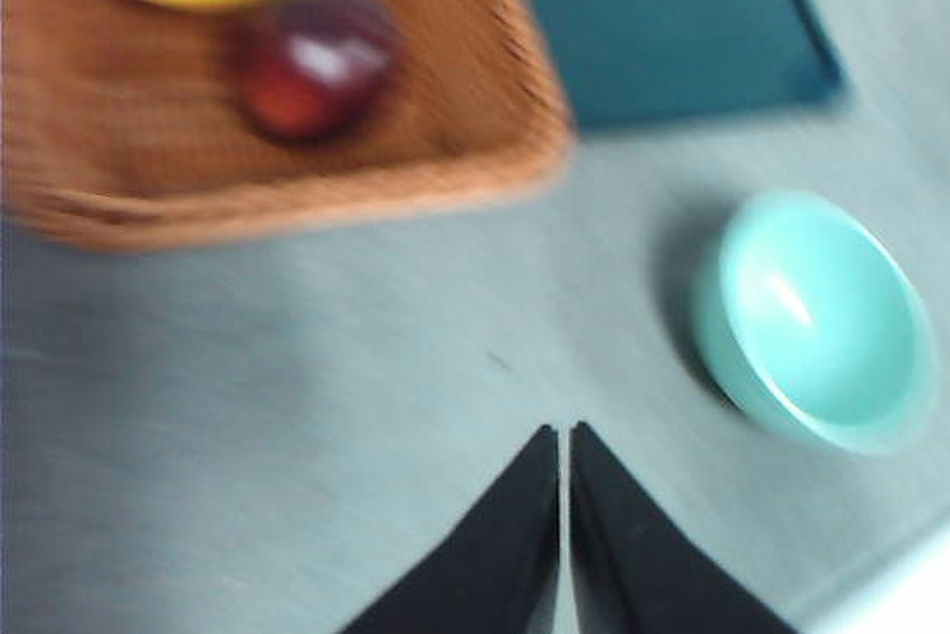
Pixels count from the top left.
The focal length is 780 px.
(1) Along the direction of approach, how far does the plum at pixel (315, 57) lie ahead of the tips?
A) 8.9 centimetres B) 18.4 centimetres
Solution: B) 18.4 centimetres
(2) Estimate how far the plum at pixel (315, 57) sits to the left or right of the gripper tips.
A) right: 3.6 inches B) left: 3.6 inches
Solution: B) left: 3.6 inches
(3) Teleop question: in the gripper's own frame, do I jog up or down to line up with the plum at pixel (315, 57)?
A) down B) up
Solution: B) up
